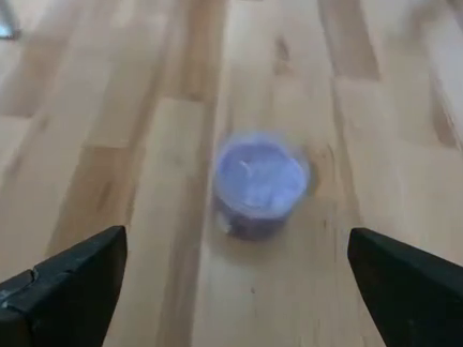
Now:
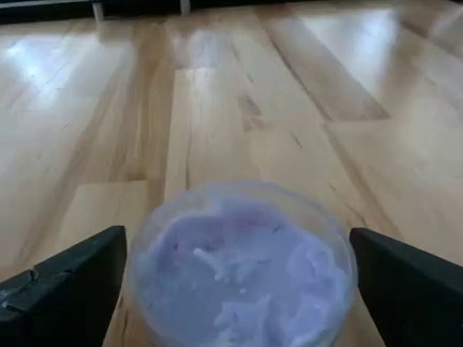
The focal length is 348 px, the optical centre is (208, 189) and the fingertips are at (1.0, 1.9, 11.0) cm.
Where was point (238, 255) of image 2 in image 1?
[259, 167]
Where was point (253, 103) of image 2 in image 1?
[285, 47]
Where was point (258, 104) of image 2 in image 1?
[289, 49]
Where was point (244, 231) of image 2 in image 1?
[265, 153]
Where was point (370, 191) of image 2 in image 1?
[343, 137]
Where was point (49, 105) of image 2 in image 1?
[129, 17]
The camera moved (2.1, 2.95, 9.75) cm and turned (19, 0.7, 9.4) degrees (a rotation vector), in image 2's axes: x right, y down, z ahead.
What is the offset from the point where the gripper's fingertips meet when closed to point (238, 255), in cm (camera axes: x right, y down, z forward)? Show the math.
In image 1: (259, 167)
Lens distortion: small, but there's too little parallax to triangulate reliably
Estimated depth ≈ 8.6 cm
Right of the camera = (x − centre x) × depth ÷ focal length = (238 − 208) × 8.6 ÷ 348 = 0.7 cm
Down from the camera = (y − centre y) × depth ÷ focal length = (255 − 189) × 8.6 ÷ 348 = 1.6 cm
Offset = (right, down, depth) − fingertips = (0.7, 1.6, 8.6) − (1.0, 1.9, 11.0) = (-0.3, -0.3, -2.4) cm
Between the fingers? maybe
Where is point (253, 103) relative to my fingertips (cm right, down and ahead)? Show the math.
In image 1: (285, 47)
Lens distortion: small
Corrected for the turn = (285, 47) rotated by (-19, -0.7, -9.4) degrees = (262, 160)
Parallax in y = 160 − 103 = 57 px
Pixels from centre = 160 − 189 = -29 px
Depth = (focal length × move down − pixels from centre × move ahead) ÷ parallax = (348 × 2.95 − (-29) × 9.75) ÷ 57 = (1026.6 − (-282.75)) ÷ 57 = 1309.35 ÷ 57 = 23.0 cm
Right of the camera = (x − centre x) × depth ÷ focal length = (253 − 208) × 23.0 ÷ 348 = 3.0 cm
Down from the camera = (y − centre y) × depth ÷ focal length = (103 − 189) × 23.0 ÷ 348 = -5.7 cm
Offset = (right, down, depth) − fingertips = (3.0, -5.7, 23.0) − (1.0, 1.9, 11.0) = (2.0, -7.6, 12.0) cm
Between the fingers? no
